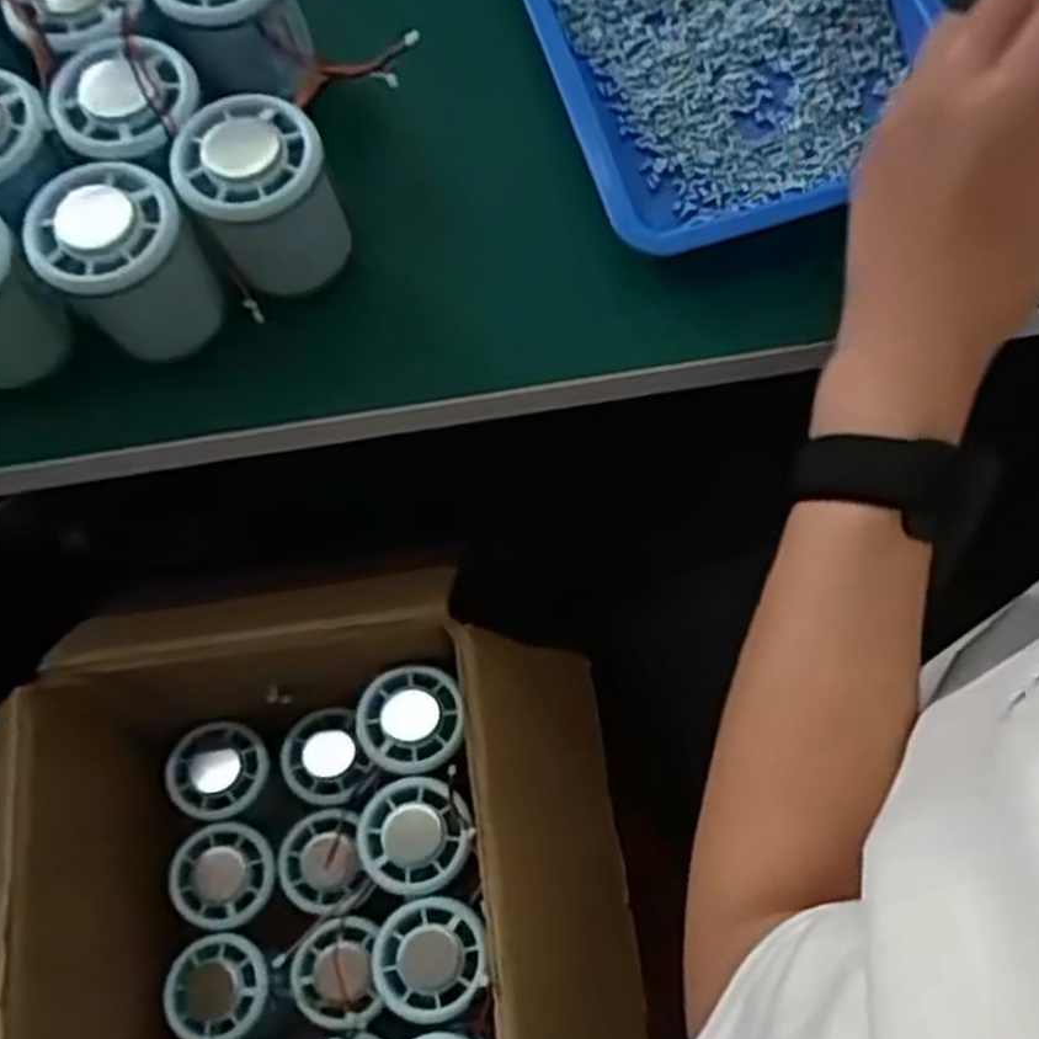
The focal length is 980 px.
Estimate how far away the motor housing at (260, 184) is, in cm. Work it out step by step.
Edges: (206, 104), (335, 279)
Actual size ≈ 9.0 cm
Apparent size = √((335 − 206)² + (279 − 104)²) = 217 px
Distance from the camera = focal length × actual size ÷ apparent size = 980 × 9.0 ÷ 217 = 40.6 cm
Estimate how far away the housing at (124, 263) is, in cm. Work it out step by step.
Edges: (52, 181), (213, 342)
Actual size ≈ 9.3 cm
Apparent size = √((213 − 52)² + (342 − 181)²) = 228 px
Distance from the camera = focal length × actual size ÷ apparent size = 980 × 9.3 ÷ 228 = 40.0 cm
